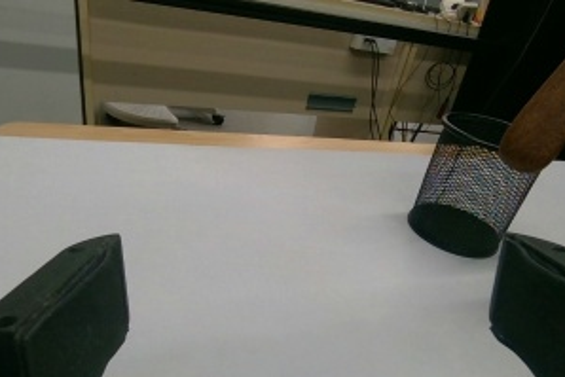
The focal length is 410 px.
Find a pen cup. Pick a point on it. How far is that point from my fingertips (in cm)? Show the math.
Where the fingertips would meet: at (301, 251), depth ≈ 11.2 cm
Pen cup: at (474, 190), depth ≈ 32.1 cm
Ahead = object depth − fingertip depth = 32.1 − 11.2 = 20.9 cm
Right of the fingertips ≈ 15.6 cm
Down from the fingertips ≈ -3.5 cm
Distance = √(ahead² + right² + down²) = √(20.9² + 15.6² + (-3.5)²) = 26.3 cm
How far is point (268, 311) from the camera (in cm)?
25.2
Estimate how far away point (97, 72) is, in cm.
132.0
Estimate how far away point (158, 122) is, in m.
1.894
